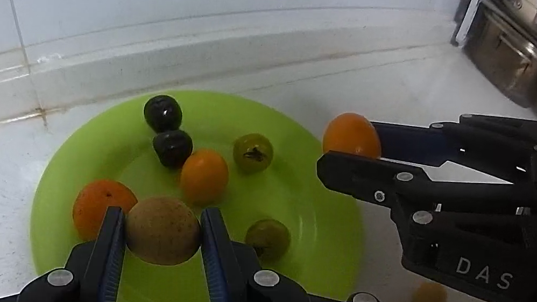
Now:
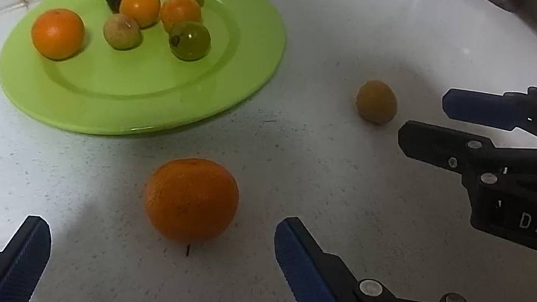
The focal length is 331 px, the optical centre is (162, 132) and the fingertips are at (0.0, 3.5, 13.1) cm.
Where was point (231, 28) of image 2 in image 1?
[294, 189]
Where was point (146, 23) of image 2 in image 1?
[210, 200]
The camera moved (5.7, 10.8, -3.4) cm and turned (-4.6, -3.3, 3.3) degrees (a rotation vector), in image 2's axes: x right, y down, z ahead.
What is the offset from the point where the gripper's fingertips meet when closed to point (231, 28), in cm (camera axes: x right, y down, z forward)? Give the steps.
Same point in image 1: (294, 189)
Lens distortion: too large to triangulate
Depth by eye ≈ 24.2 cm
Right of the camera ≈ 5.3 cm
Down from the camera ≈ -8.0 cm
Offset = (right, down, depth) - fingertips = (5.3, -8.0, 24.2) - (0.0, 3.5, 13.1) = (5.3, -11.5, 11.1) cm
Between the fingers? no
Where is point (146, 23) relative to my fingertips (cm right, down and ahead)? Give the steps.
Same point in image 1: (210, 200)
Lens distortion: small
With the camera's turn undone = (210, 200) rotated by (4.6, 3.3, -3.3) degrees = (232, 170)
Parallax in y = 170 - 23 = 147 px
Pixels from centre = 170 - 132 = 38 px
Depth = (focal length * move down - pixels from centre * move ahead) / parallax = (331 * 10.8 - 38 * (-3.4)) / 147 = (3574.8 - (-129.2)) / 147 = 3704 / 147 = 25.2 cm
Right of the camera ≈ -1.3 cm
Down from the camera ≈ -8.6 cm
Offset = (right, down, depth) - fingertips = (-1.3, -8.6, 25.2) - (0.0, 3.5, 13.1) = (-1.3, -12.1, 12.1) cm
Between the fingers? no
